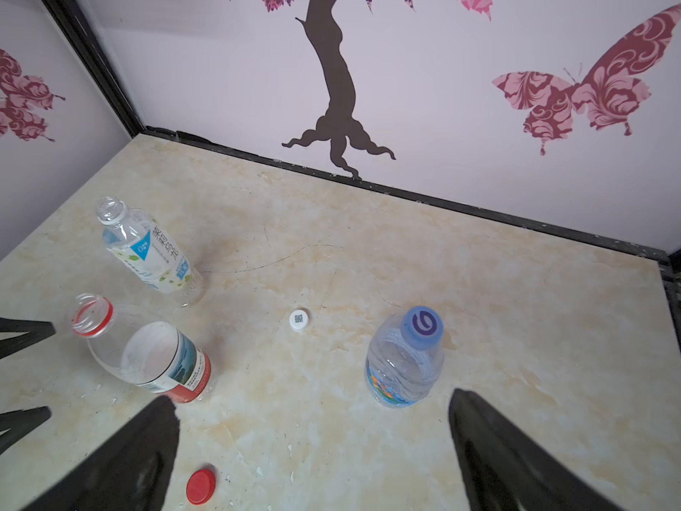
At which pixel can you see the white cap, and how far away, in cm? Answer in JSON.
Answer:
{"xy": [298, 319], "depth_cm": 43.7}

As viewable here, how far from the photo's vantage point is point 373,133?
549 millimetres

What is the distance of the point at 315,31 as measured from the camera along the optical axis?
1.484 ft

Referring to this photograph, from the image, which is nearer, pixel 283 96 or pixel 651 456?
pixel 651 456

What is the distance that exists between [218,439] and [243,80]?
58.8cm

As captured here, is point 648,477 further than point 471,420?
Yes

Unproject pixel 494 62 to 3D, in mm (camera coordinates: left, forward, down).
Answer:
(-211, 410, -250)

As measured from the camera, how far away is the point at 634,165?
0.45 m

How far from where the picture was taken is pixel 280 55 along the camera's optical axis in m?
0.50

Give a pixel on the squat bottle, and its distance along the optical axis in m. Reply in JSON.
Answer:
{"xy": [389, 389], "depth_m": 0.325}

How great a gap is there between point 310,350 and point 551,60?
48.5 centimetres

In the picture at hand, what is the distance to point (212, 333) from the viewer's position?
43.6 centimetres

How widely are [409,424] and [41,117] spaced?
0.89 meters

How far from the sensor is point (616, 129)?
426mm

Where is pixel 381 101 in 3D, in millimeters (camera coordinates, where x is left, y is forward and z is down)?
(-68, 503, -252)

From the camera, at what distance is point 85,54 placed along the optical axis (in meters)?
0.58

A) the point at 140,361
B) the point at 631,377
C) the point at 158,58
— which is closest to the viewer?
the point at 140,361

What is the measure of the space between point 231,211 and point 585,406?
24.11 inches

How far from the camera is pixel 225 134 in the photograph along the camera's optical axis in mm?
673

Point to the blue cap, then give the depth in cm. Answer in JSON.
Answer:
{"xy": [421, 326], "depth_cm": 24.1}
